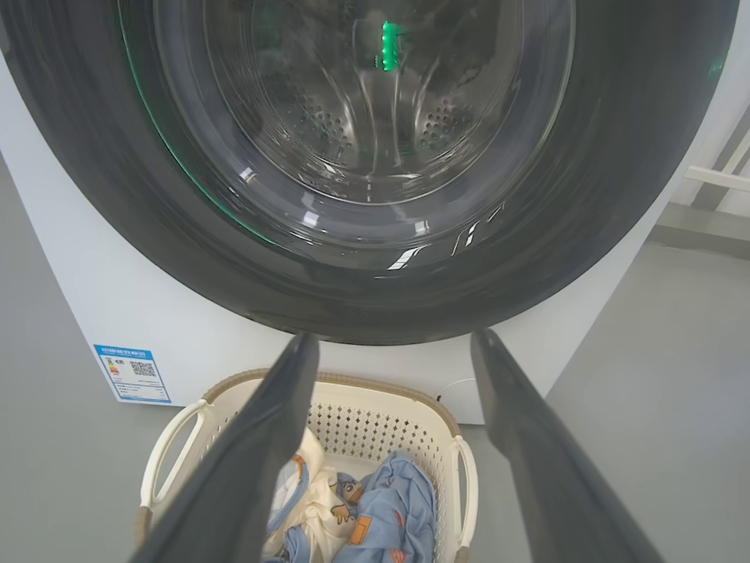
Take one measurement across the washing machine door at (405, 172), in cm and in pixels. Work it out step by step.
Physical span ≈ 45.3 cm
Endpoints: (67, 172), (673, 172)
Span in pixels = 673 - 67 = 606 px
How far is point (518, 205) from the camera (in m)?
0.34
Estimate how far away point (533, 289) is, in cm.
35.7
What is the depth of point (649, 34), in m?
0.24
